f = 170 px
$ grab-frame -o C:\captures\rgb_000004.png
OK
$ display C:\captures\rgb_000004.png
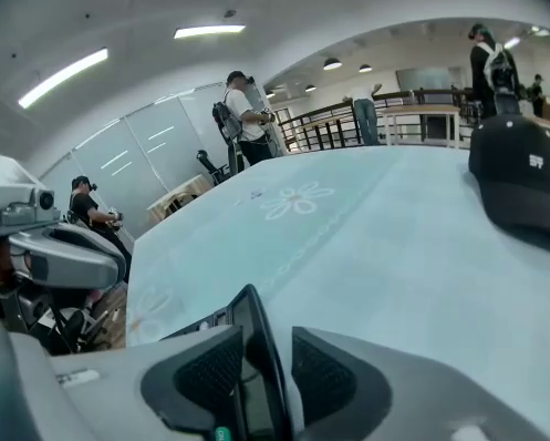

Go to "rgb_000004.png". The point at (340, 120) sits two hundred sixty-seven centimetres from the camera.
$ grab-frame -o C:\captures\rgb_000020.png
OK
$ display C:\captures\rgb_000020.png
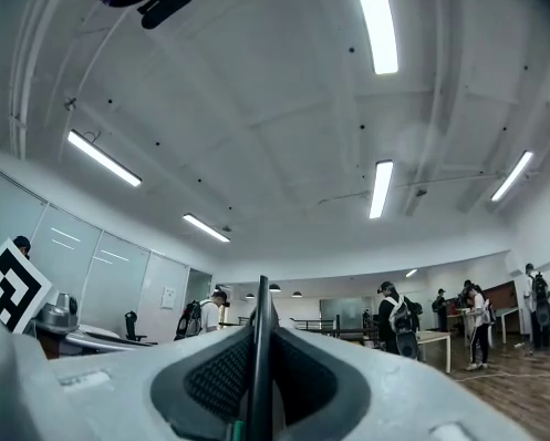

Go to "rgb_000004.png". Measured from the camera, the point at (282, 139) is four hundred twenty-six centimetres away.
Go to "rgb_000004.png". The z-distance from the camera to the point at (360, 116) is two hundred fifty-six centimetres.
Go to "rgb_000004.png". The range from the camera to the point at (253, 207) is thirty-eight centimetres.
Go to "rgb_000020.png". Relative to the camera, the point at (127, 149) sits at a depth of two hundred twenty-six centimetres.
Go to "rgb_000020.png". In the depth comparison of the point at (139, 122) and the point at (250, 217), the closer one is the point at (139, 122).
